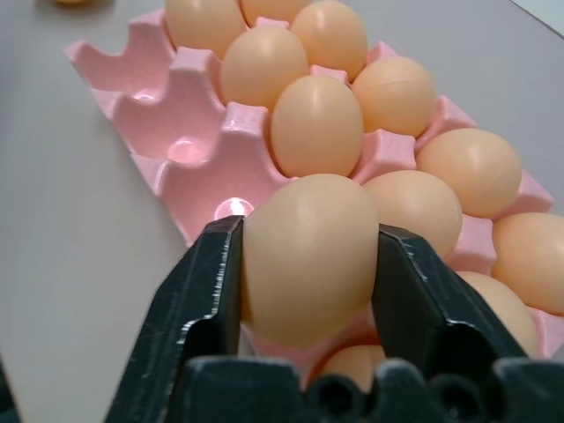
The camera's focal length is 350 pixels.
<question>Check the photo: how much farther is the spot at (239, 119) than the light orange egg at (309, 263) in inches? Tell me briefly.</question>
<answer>Close to 2.6 inches.</answer>
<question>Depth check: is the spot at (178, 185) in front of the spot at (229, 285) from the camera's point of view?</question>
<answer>No.</answer>
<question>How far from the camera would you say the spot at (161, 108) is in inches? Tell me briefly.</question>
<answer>I'd say 6.6 inches.</answer>
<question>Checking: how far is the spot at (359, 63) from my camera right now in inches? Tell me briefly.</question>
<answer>Roughly 6.7 inches from the viewpoint.</answer>
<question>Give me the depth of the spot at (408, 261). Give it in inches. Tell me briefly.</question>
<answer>Looks like 2.9 inches.</answer>
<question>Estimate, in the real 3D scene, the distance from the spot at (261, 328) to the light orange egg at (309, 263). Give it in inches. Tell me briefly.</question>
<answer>Estimated: 0.8 inches.</answer>
